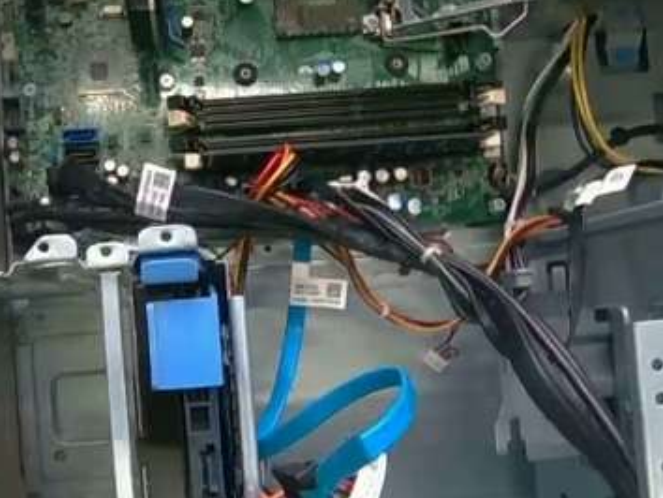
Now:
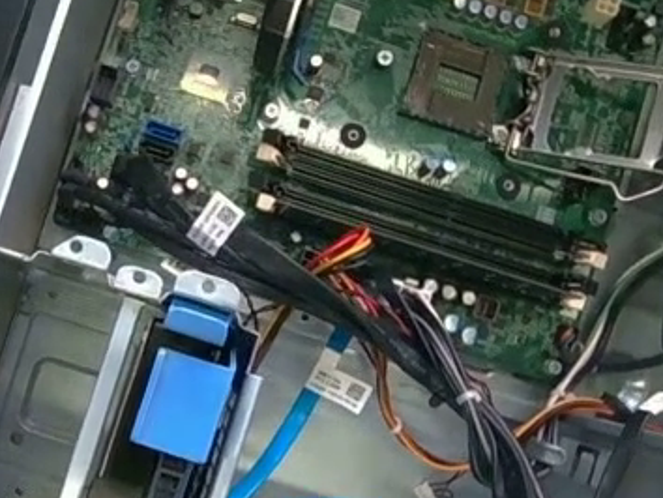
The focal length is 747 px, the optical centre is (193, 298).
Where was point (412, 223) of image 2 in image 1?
[327, 129]
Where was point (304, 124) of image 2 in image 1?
[199, 81]
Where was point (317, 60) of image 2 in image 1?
[188, 21]
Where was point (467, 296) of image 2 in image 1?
[399, 173]
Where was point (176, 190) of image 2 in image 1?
[111, 180]
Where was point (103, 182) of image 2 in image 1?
[45, 200]
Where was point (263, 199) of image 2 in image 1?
[189, 159]
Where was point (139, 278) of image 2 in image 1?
[106, 251]
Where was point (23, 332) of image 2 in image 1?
[28, 361]
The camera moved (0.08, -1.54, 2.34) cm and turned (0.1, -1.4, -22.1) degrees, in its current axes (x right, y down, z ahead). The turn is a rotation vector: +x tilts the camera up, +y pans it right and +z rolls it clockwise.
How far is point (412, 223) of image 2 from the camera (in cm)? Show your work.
Match in image 1: (327, 129)
Lens distortion: small
With the camera's turn undone = (327, 129) rotated by (-0.1, 1.4, 22.1) degrees = (399, 196)
Disparity in y = 196 − 223 = -27 px
Pixels from centre = 196 − 298 = -102 px
Depth = (focal length × move down − pixels from centre × move ahead) / disparity = (747 × (-1.54) − (-102) × 2.34) / (-27) = (-1150.38 − (-238.68)) / (-27) = -911.7 / (-27) = 33.8 cm
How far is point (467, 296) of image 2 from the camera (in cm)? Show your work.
Match in image 1: (399, 173)
Lens distortion: small
With the camera's turn undone = (399, 173) rotated by (-0.1, 1.4, 22.1) degrees = (450, 264)
Disparity in y = 264 − 296 = -32 px
Pixels from centre = 264 − 298 = -34 px
Depth = (focal length × move down − pixels from centre × move ahead) / disparity = (747 × (-1.54) − (-34) × 2.34) / (-32) = (-1150.38 − (-79.56)) / (-32) = -1070.82 / (-32) = 33.5 cm
